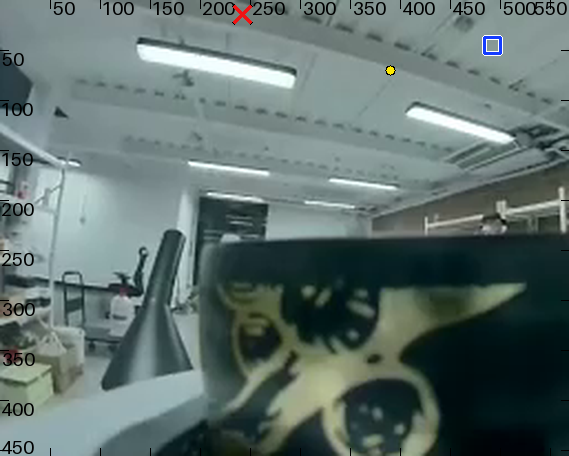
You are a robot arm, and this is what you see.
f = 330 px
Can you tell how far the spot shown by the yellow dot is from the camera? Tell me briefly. Close to 2.22m.
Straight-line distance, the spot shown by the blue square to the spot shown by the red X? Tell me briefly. Straight line: 1.75m.
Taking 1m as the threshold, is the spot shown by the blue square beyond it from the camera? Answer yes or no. Yes.
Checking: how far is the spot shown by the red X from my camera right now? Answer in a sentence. It's roughly 2.07m from the lens.
